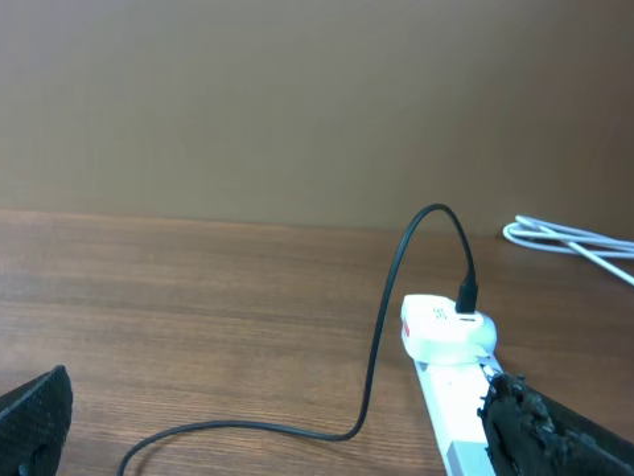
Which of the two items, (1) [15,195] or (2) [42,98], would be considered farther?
(1) [15,195]

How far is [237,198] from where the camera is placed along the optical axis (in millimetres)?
628

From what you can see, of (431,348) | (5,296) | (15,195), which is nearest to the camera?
(431,348)

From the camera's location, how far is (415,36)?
21.37 inches

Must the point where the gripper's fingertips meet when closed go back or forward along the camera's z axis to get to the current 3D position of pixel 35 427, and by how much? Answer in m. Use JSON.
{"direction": "back", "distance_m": 0.019}

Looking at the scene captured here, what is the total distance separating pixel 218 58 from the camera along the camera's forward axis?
1.777 feet

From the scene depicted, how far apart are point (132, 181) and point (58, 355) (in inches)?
12.54

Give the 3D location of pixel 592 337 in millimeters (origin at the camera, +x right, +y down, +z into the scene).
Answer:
(275, 100, 454)

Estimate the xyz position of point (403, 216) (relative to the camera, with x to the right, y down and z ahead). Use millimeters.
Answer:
(127, -32, 652)

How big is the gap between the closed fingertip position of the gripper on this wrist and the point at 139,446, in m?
0.25

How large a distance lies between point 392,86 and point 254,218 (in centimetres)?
26.7

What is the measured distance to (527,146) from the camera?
2.009 feet

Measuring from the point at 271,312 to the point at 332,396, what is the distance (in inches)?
4.77

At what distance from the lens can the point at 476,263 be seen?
582 mm

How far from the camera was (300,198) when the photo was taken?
633 mm

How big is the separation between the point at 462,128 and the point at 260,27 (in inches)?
11.76

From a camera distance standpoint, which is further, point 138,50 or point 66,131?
point 66,131

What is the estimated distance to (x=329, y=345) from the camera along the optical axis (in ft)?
1.32

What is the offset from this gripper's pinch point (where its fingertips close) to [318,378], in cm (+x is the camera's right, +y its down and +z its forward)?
(1.0, 8.3, 26.7)

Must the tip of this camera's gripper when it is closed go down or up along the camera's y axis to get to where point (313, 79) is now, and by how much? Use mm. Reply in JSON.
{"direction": "up", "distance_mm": 240}

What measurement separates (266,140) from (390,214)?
0.700 feet

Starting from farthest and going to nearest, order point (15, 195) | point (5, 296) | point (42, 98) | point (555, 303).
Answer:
point (15, 195)
point (42, 98)
point (555, 303)
point (5, 296)

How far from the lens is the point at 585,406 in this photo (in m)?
0.37

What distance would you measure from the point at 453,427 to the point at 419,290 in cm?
22.1

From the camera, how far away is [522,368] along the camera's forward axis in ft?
1.31

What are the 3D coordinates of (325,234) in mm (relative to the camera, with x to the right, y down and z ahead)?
(11, -5, 624)

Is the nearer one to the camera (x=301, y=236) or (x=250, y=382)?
(x=250, y=382)
